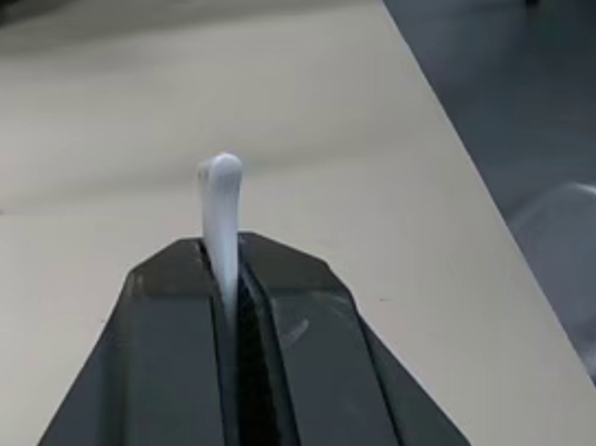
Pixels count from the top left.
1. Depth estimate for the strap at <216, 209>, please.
Around 9.2 centimetres
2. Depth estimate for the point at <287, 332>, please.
Around 7.5 centimetres
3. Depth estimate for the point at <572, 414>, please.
Around 22.4 centimetres
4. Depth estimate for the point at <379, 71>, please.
Around 30.5 centimetres
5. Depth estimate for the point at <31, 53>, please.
Around 29.5 centimetres
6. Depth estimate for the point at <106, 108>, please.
Around 27.8 centimetres
